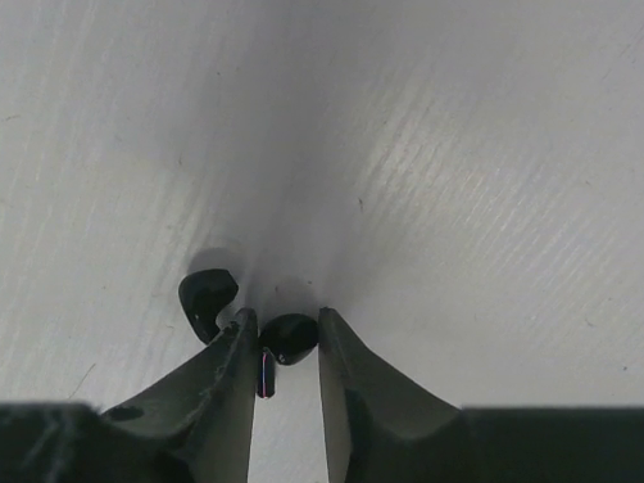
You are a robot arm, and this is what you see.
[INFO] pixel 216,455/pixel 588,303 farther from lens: pixel 588,303
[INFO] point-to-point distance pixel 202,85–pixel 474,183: 75 mm
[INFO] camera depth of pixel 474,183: 137 mm
